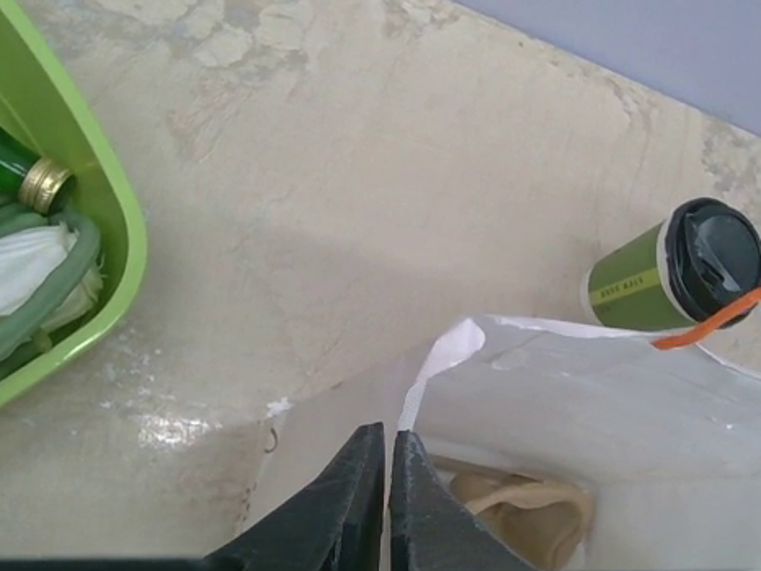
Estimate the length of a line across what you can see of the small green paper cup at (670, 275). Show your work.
Actual span: about 12.6 cm
Edge pixels: (599, 319), (753, 226)
Span in pixels = sqrt((753 - 599)^2 + (319 - 226)^2) = 180 px
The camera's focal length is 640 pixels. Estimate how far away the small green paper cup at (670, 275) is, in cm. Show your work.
Distance = focal length * actual span / span in pixels = 640 * 12.6 / 180 = 44.8 cm
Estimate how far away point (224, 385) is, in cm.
38.6
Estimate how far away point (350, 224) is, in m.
0.444
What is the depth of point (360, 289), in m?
0.438
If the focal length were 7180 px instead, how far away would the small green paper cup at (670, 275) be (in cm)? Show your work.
Distance = focal length * actual span / span in pixels = 7180 * 12.6 / 180 = 502.6 cm
